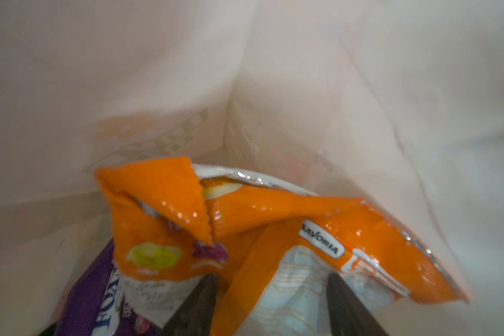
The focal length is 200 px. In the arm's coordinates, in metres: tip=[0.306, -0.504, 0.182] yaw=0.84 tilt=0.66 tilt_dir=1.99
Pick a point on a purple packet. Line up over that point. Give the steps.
Purple packet: at (99, 324)
Going straight down, the gripper lands at: (268, 287)
Gap right in the image ≈ -0.084 m
Gap up in the image ≈ -0.027 m
Image right, in the arm's axes = (cos(yaw), sin(yaw)) = (cos(0.84), sin(0.84)) = (0.667, 0.745)
Image up, in the arm's axes = (-sin(yaw), cos(yaw)) = (-0.745, 0.667)
Move = gap right · image right + gap up · image up = -0.084 · (0.667, 0.745) + (-0.027) · (-0.745, 0.667) = (-0.036, -0.081) m
Goal = tip + move = (0.306, -0.504) + (-0.036, -0.081) = (0.270, -0.585) m
Length of the move = √((-0.036)² + (-0.081)²) = 0.089 m
Lined up to begin with (within 0.02 m)? 0.089 ≥ 0.02, so no
